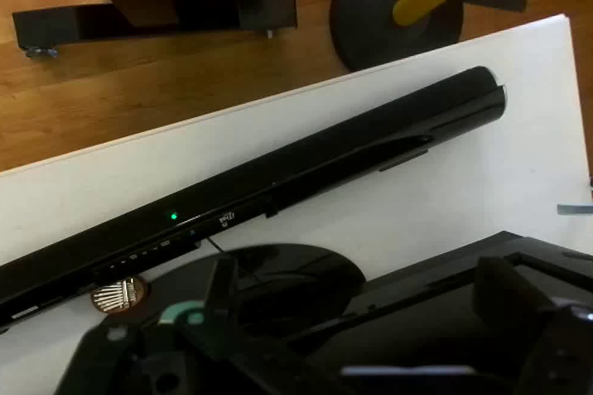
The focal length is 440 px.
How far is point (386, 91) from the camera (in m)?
0.570
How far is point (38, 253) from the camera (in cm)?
53.0
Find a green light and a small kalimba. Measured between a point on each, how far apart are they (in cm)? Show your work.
Green light: pixel (175, 217), depth ~ 50.8 cm
Small kalimba: pixel (118, 295), depth ~ 55.5 cm
Gap across the image ~ 12.7 cm
Depth gap = 55.5 - 50.8 = 4.7 cm
Straight-line distance = sqrt(gap across the image**2 + depth gap**2) = sqrt(12.7**2 + 4.7**2) = 13.5 cm
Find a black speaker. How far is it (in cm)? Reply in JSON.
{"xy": [247, 180], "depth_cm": 51.4}
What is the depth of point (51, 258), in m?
0.518
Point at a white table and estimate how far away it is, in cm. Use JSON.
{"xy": [537, 150], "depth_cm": 60.7}
